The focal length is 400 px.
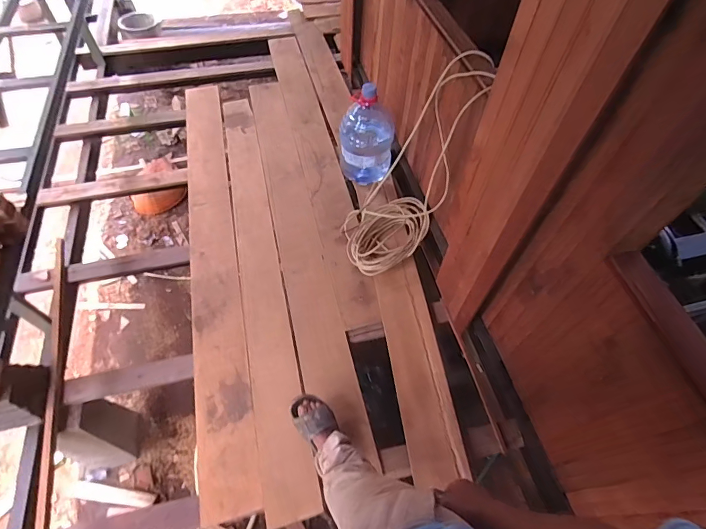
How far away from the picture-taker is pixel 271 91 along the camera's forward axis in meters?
2.31

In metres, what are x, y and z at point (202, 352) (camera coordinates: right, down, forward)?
(-0.569, 0.331, 1.506)

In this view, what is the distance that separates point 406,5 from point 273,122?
3.081 ft

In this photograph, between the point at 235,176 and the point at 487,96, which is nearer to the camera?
the point at 487,96

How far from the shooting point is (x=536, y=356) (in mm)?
1157

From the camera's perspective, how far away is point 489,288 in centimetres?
128.5

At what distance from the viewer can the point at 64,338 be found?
5.327 ft

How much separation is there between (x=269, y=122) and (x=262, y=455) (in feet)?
5.43

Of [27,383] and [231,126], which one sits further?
[231,126]

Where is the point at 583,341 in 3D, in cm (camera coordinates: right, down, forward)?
(54.7, 18.3, 95.8)

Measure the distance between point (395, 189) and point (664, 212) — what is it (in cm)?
126.1

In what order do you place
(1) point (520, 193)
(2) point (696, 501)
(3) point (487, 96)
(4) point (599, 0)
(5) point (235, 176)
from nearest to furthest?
(4) point (599, 0), (2) point (696, 501), (1) point (520, 193), (3) point (487, 96), (5) point (235, 176)

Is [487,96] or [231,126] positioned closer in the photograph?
[487,96]

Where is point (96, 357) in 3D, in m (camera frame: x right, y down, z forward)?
(-1.464, 0.531, 2.272)

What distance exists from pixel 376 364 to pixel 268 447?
0.94 meters

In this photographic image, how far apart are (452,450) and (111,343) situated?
2.02 meters

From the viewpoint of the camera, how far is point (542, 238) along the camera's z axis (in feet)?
3.32

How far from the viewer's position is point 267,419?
1371mm

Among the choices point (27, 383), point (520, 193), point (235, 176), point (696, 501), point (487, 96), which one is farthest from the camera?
point (235, 176)

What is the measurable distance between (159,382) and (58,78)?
1.49 metres

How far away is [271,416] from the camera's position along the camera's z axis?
4.506 ft

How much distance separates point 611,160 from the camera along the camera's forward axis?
0.76 metres

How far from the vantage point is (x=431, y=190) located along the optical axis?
1.60 metres
